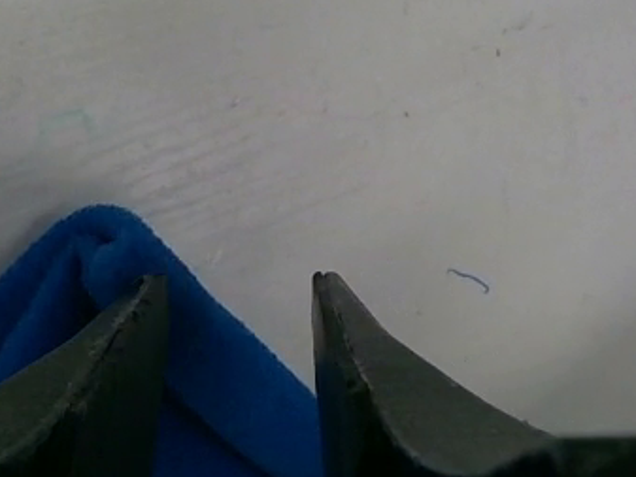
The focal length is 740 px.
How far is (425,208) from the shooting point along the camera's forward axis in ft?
0.791

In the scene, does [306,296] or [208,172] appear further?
[306,296]

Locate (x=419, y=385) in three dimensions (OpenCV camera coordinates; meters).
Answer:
(0.012, 0.017, 0.091)

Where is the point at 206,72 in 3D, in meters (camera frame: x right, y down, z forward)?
(-0.028, -0.042, 0.183)

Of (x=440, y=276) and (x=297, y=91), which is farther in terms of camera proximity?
(x=440, y=276)

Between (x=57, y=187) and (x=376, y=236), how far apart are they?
4.00 inches

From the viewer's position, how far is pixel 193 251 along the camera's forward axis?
0.192 meters

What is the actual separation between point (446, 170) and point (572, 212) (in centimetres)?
7.6

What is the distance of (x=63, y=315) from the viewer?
0.535 ft

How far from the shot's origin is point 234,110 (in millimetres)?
190

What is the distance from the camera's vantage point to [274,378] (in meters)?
0.196

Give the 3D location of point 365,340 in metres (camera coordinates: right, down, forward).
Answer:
(0.007, 0.014, 0.107)

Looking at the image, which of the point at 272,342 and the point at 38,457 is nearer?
the point at 38,457

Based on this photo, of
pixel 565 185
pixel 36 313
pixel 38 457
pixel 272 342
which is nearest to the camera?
pixel 38 457

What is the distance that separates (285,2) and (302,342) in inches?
3.85

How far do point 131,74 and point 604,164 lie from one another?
204 millimetres

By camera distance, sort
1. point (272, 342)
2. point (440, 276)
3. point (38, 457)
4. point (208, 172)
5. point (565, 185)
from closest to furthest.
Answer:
1. point (38, 457)
2. point (208, 172)
3. point (272, 342)
4. point (440, 276)
5. point (565, 185)

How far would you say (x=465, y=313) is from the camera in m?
0.264

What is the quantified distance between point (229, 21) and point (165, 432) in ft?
0.348

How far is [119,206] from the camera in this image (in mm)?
177

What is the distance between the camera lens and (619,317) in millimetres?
327

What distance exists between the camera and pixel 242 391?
191 millimetres

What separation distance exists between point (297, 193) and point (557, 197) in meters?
0.123
